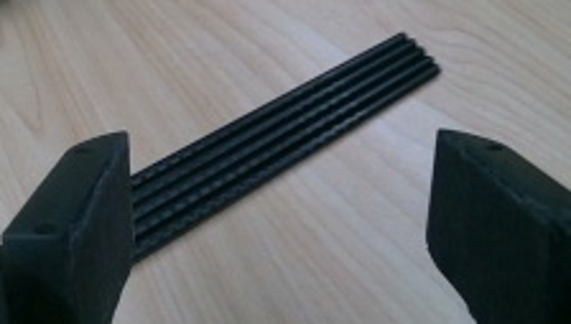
Q1. Find the real distance, not the image one, between the surface at <108, 110> and the strip seen at <256, 151>. Give it in centimetres. Roughly is fine.
A1. About 6 centimeters

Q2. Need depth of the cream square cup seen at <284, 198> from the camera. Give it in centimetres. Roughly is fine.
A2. The camera can't see the cream square cup from here.

